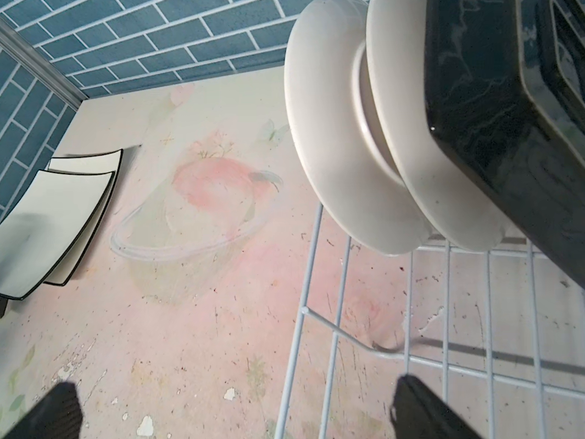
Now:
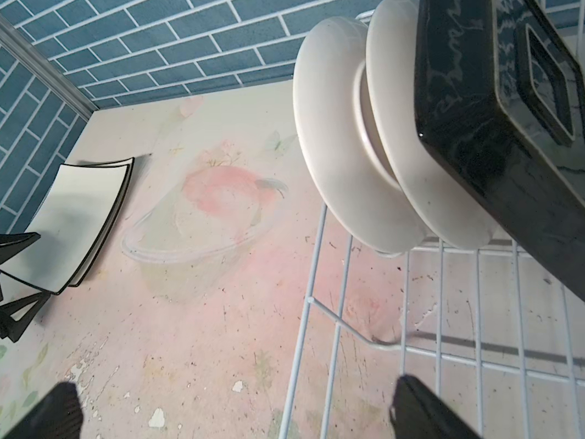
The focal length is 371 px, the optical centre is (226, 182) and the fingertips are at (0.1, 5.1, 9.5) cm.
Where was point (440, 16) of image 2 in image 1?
out of view
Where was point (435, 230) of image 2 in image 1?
[441, 230]
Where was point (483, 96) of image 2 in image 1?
[504, 80]
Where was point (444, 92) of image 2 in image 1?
[458, 75]
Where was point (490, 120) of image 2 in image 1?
[512, 107]
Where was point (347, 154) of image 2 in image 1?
[344, 147]
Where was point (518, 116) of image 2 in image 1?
[544, 103]
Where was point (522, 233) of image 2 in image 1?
[539, 232]
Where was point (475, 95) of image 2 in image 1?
[496, 78]
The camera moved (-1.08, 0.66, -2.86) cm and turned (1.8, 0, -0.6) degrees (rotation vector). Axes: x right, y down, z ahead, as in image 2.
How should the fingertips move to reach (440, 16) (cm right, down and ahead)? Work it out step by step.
Same point in image 1: out of view, so can't triangulate
Depth by eye ≈ 19.8 cm
Right of the camera ≈ 11.4 cm
Down from the camera ≈ -8.3 cm
From the fingertips = (right, down, depth) - fingertips = (11.4, -8.3, 19.8) - (0.1, 5.1, 9.5) = (11.3, -13.4, 10.3) cm
Would closing now pinch that exact spot? no
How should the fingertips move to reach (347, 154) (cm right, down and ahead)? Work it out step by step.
Same point in image 1: (344, 147)
Lens distortion: small
With the camera's turn undone = (344, 147) rotated by (-1.8, 0, 0.6) degrees = (344, 160)
Shift in y = 160 - 154 = 6 px, too small to triangulate
Depth by eye ≈ 27.8 cm
Right of the camera ≈ 9.1 cm
Down from the camera ≈ -1.9 cm
From the fingertips = (right, down, depth) - fingertips = (9.1, -1.9, 27.8) - (0.1, 5.1, 9.5) = (9.0, -7.0, 18.3) cm
Would closing now pinch that exact spot? no
